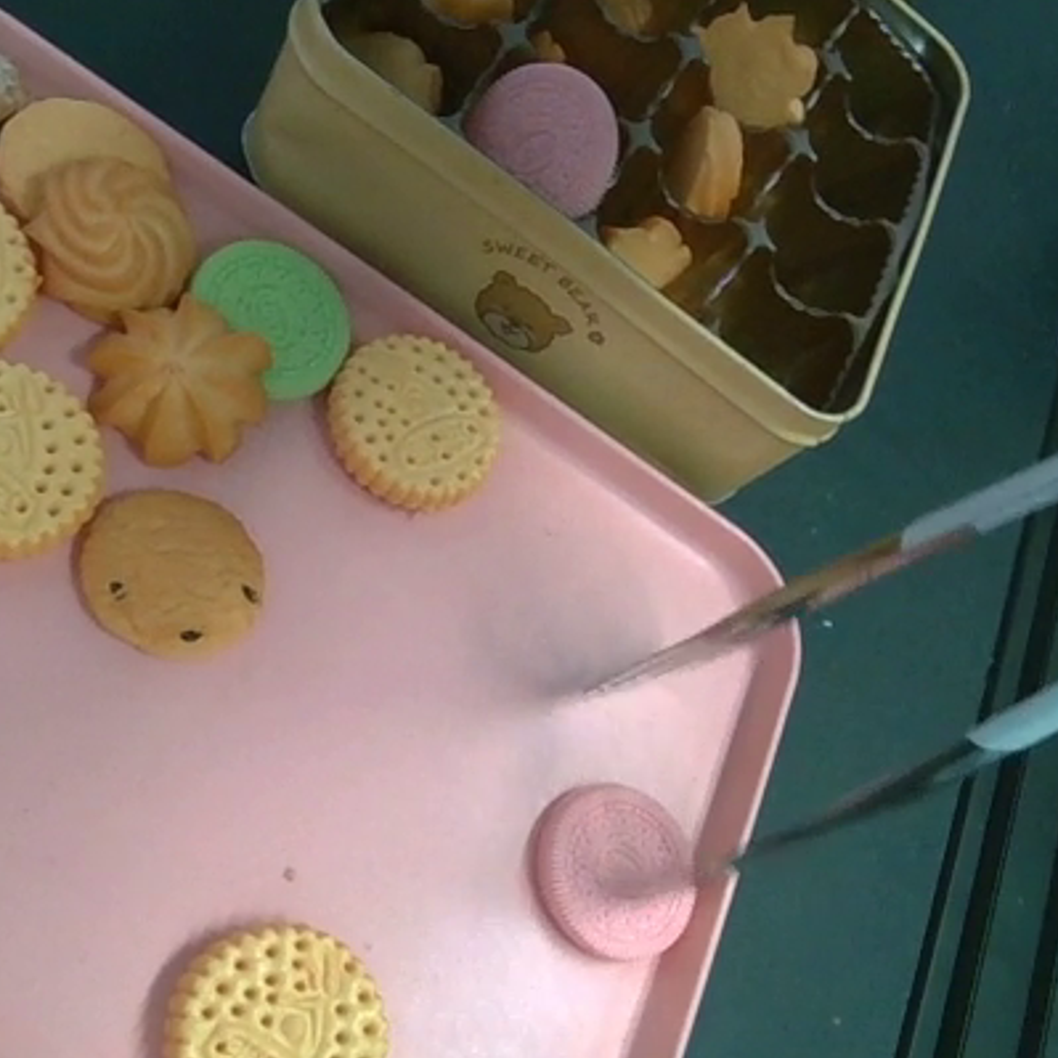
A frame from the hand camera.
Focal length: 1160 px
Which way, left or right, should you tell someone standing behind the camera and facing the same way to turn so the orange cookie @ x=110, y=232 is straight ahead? Left
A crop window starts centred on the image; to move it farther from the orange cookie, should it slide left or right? Right
